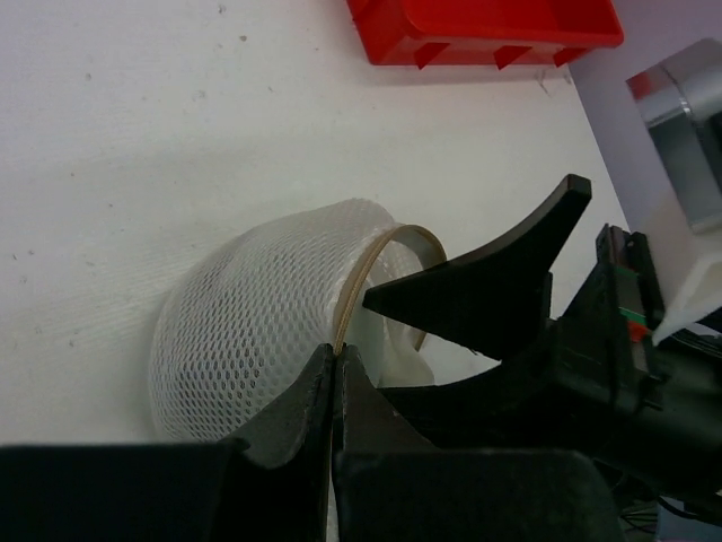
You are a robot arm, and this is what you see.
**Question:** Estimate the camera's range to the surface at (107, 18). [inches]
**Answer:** 12.1 inches

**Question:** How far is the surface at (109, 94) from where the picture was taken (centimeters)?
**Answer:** 29.8 centimeters

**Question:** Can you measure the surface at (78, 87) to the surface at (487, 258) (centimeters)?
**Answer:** 28.6 centimeters

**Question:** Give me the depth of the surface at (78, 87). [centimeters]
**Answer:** 28.8 centimeters

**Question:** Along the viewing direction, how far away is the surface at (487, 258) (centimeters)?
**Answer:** 20.2 centimeters

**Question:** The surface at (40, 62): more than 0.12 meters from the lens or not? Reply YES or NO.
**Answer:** YES

